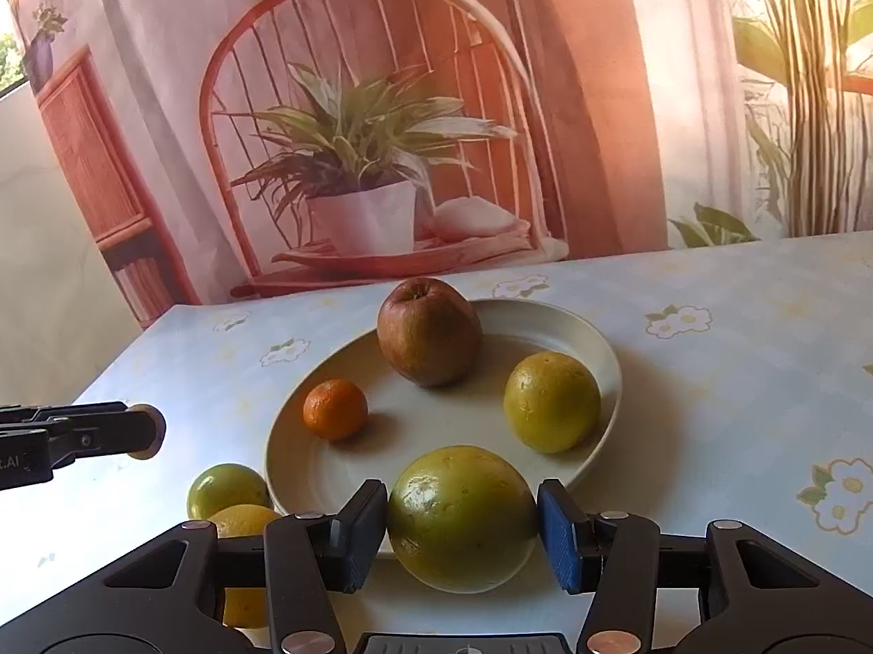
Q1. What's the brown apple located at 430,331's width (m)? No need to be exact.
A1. 0.06 m.

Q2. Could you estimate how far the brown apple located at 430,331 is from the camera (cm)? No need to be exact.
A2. 29 cm.

